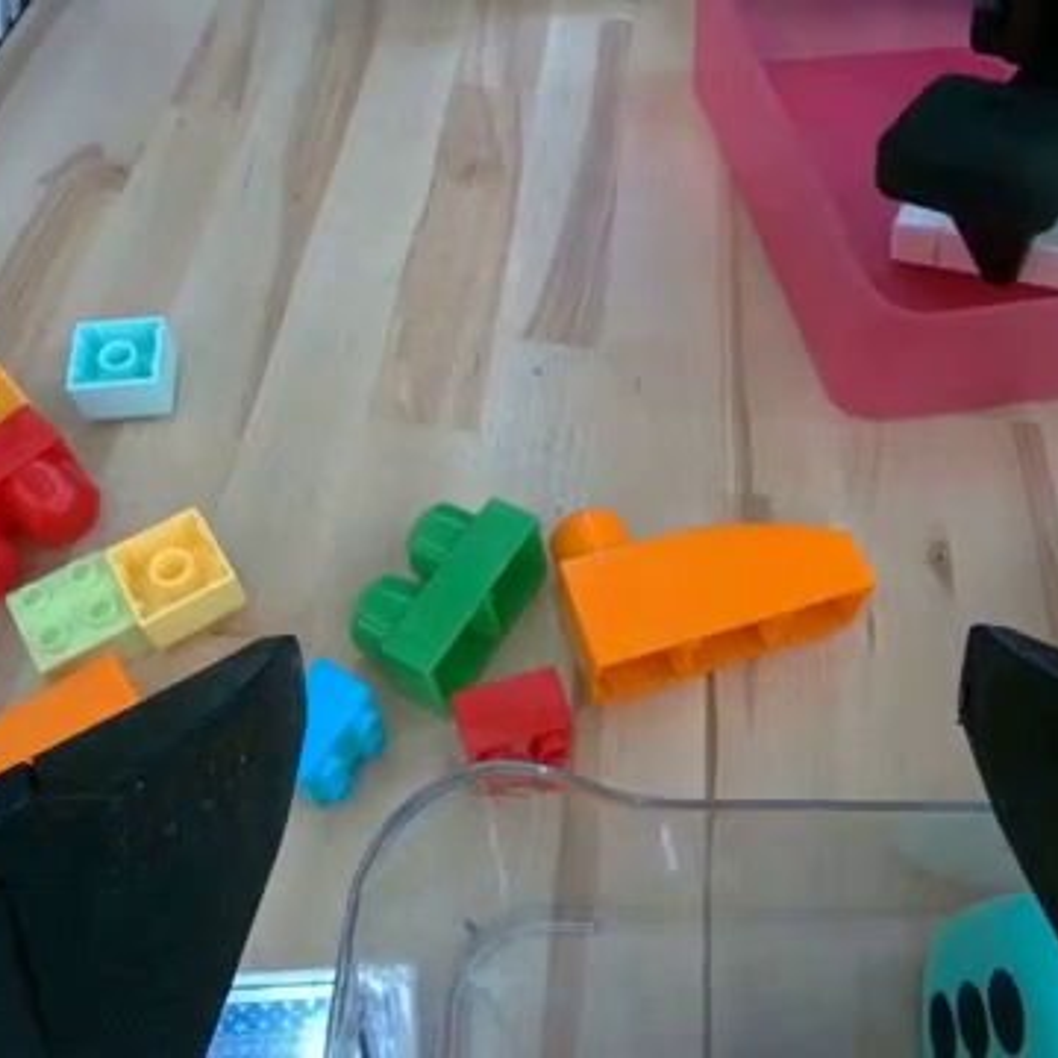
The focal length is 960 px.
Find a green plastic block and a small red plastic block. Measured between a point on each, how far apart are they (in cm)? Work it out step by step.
Green plastic block: pixel (436, 621), depth ≈ 28.9 cm
Small red plastic block: pixel (515, 718), depth ≈ 27.4 cm
Difference in the image plane ≈ 3.6 cm
Depth difference = 28.9 − 27.4 = 1.5 cm
Distance = √(difference in the image plane² + depth difference²) = √(3.6² + 1.5²) = 3.9 cm
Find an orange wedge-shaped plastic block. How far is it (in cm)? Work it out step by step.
Pixel: (692, 601)
Edges: (567, 614), (848, 537)
Apparent size = √((848 − 567)² + (614 − 537)²) = 291 px
True size ≈ 9.5 cm
Distance from the camera = focal length × true size ÷ apparent size = 960 × 9.5 ÷ 291 = 31.3 cm
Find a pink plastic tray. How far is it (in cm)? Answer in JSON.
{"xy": [933, 342], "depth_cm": 32.9}
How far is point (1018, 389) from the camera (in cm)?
36.8
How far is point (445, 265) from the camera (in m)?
0.410
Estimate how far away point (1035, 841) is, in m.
0.094
